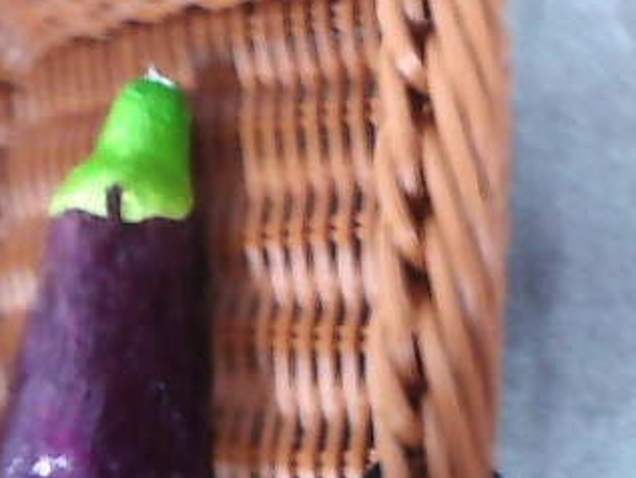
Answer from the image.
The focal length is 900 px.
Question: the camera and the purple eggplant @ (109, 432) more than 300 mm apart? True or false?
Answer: false

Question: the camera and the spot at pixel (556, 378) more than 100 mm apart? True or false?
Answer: true

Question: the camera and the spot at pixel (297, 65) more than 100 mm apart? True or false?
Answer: true

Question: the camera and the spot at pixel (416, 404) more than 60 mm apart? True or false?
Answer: true

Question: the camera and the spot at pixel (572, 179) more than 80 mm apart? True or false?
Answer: true

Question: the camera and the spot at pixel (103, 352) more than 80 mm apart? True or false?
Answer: true

